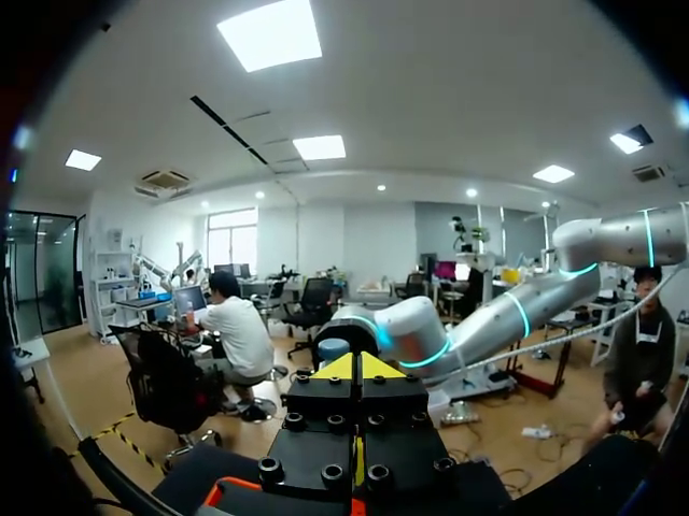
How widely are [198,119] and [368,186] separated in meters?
3.064

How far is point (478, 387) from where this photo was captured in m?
1.581

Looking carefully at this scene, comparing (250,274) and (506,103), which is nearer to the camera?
(506,103)

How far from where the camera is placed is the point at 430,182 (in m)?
3.606

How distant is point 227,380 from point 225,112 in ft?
7.528

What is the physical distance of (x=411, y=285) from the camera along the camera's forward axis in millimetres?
4346

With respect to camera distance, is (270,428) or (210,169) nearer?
(270,428)

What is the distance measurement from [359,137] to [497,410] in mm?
3104

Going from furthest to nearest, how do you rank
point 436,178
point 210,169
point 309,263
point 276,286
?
point 309,263
point 436,178
point 210,169
point 276,286

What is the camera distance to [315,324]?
8.274ft

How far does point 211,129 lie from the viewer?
172.8 centimetres

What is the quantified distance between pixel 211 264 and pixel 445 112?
19.086 ft

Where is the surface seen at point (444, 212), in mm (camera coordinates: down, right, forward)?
(-1333, 2081, 4989)

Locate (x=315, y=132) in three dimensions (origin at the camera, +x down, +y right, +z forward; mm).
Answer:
(-1536, -446, 2220)

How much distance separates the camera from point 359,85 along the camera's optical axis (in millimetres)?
1439

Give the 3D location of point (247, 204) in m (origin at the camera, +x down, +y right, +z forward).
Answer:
(-1.469, -2.480, 4.672)

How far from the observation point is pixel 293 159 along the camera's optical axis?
2.906m

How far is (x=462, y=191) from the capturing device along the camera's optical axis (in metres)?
4.000

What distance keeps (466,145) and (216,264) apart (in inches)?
225.68

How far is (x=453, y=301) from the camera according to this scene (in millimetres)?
4006

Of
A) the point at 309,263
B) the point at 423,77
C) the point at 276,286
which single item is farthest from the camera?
the point at 309,263

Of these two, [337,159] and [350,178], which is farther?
[350,178]

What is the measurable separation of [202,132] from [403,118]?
2.152 meters
